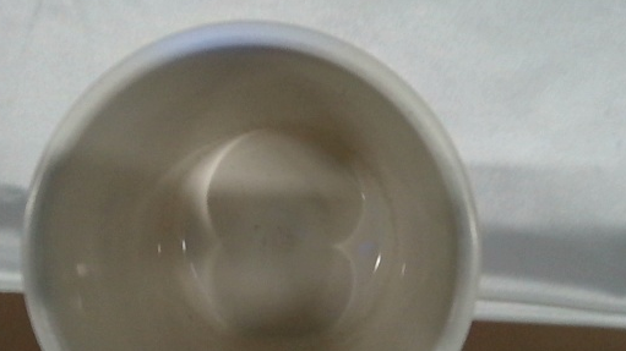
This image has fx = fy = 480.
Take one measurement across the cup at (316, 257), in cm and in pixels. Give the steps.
Real size ≈ 9.4 cm
Edge pixels: (24, 229), (478, 274)
Size in the image = √((478 − 24)² + (274 − 229)²) = 456 px
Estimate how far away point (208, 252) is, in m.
0.175
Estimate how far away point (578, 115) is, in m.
0.235
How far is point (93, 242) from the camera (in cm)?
12.1
